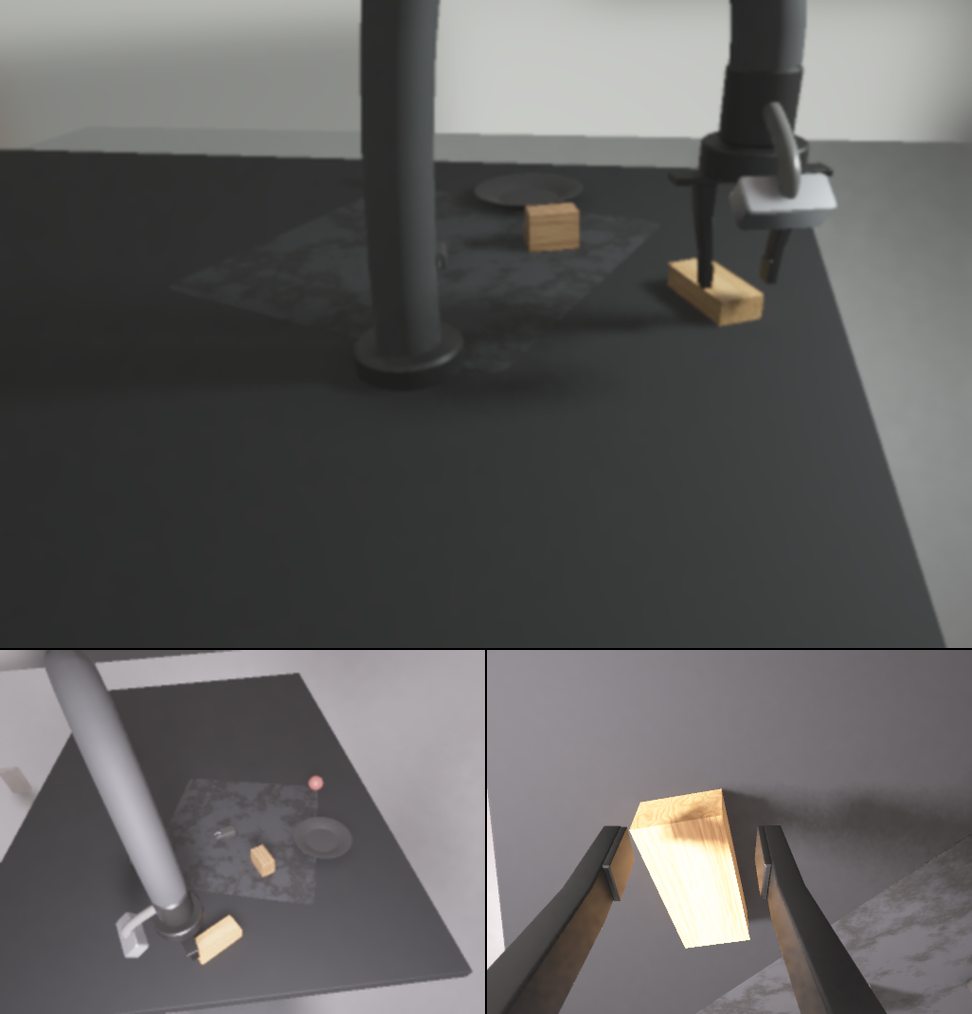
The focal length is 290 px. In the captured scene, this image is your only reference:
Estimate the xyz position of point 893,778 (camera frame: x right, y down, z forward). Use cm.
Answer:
(7.9, -2.6, 14.1)

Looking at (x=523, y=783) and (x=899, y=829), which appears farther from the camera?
(x=899, y=829)

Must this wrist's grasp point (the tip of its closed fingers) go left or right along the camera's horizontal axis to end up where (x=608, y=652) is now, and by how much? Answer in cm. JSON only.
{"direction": "left", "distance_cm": 3.1}

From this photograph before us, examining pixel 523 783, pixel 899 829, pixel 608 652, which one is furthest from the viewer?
pixel 899 829

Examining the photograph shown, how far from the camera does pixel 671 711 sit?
118 mm

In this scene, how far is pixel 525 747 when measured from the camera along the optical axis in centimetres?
12.5

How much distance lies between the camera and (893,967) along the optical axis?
0.25m

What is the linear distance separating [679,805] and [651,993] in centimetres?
21.2

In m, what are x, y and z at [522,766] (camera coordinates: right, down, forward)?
(-0.093, -0.029, 0.130)

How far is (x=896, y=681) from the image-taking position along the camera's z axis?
0.12 metres

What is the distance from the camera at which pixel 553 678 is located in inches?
4.31

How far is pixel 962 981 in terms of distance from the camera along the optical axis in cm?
27.3

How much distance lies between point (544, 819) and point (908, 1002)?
0.36 meters

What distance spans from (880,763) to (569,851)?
0.17 meters

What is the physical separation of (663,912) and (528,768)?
4.55 inches

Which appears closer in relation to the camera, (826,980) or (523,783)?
(826,980)

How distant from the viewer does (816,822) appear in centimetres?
15.5

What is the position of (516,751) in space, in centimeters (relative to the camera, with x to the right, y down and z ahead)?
(-9.2, -3.5, 12.6)

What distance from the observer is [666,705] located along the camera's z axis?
0.383 ft

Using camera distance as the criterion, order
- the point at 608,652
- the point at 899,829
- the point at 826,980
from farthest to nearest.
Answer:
the point at 899,829
the point at 608,652
the point at 826,980

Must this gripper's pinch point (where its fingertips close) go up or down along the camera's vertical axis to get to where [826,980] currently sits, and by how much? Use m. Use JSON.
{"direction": "down", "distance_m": 0.026}

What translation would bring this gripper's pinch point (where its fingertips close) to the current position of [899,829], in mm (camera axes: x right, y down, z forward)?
(107, -5, 50)

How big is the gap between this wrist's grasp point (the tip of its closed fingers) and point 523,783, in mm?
90

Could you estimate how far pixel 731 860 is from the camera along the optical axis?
13.8 centimetres

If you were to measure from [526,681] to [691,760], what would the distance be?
0.223 feet

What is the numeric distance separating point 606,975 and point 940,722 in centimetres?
28.2

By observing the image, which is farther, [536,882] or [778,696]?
[536,882]
